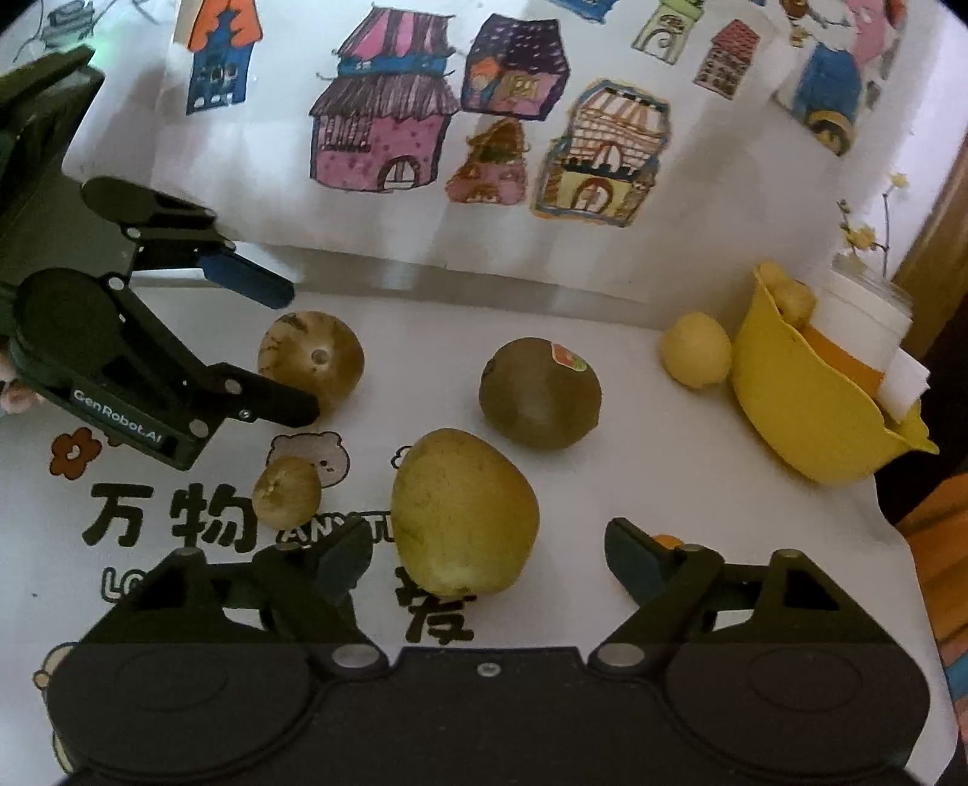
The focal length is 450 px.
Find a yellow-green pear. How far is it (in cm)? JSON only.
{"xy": [463, 511], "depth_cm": 14.7}
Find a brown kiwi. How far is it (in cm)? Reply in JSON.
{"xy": [540, 393], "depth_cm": 21.3}
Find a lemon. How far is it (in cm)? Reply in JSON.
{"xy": [696, 349], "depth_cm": 30.6}
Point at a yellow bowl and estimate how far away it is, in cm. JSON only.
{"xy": [811, 424], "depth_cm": 25.7}
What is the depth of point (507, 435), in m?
0.229
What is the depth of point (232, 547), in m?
0.155
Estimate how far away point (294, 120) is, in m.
0.189
